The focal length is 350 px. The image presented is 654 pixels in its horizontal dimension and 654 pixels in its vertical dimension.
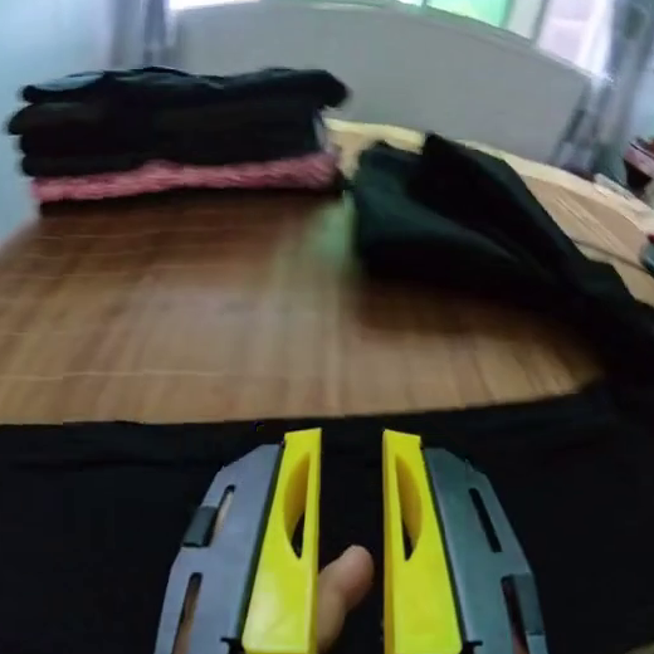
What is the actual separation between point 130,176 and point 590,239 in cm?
158.1

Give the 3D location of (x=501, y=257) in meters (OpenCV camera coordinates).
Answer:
(0.315, -0.145, 0.623)

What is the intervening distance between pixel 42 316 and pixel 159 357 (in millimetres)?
314

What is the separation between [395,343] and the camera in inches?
22.02

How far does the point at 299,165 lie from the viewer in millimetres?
942

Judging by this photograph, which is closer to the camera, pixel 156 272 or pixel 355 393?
pixel 355 393

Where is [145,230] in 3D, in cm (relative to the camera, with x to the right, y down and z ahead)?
(-43.5, -25.8, 82.0)

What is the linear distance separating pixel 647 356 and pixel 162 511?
0.810 meters

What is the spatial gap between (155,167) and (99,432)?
799mm

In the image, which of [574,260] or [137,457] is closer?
[137,457]

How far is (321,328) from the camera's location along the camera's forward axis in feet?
1.863

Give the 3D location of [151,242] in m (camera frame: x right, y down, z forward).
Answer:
(-0.393, -0.213, 0.773)

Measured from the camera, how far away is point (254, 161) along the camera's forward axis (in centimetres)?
92.5

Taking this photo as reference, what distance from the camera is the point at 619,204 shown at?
2090mm

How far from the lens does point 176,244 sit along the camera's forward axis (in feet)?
2.498

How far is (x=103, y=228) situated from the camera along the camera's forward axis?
84.2cm

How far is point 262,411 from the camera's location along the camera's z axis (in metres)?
0.427

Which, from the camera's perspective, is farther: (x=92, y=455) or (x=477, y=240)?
(x=477, y=240)

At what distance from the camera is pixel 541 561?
282mm

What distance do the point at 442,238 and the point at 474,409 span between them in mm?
320

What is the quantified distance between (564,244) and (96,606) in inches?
35.28
